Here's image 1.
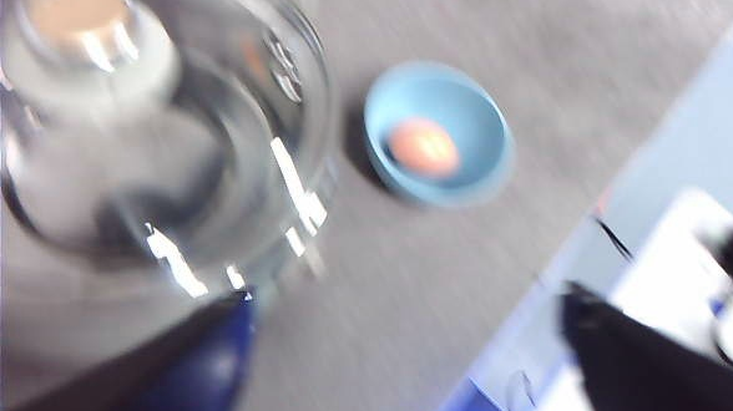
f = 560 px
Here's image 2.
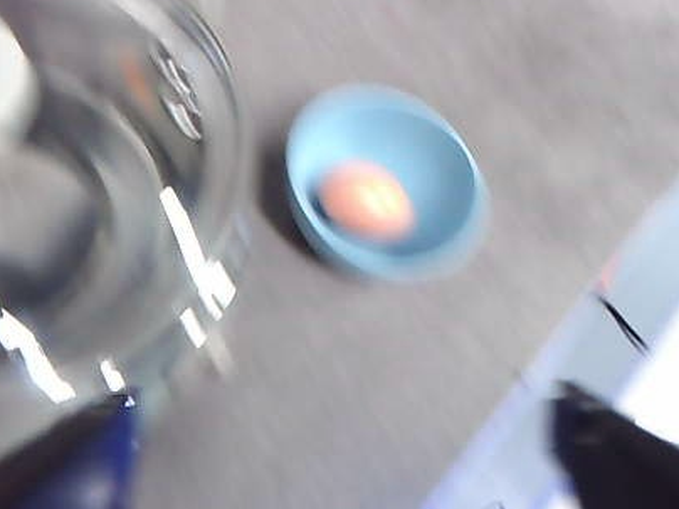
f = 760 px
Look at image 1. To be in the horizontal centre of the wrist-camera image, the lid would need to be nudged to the right.
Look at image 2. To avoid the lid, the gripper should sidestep right.
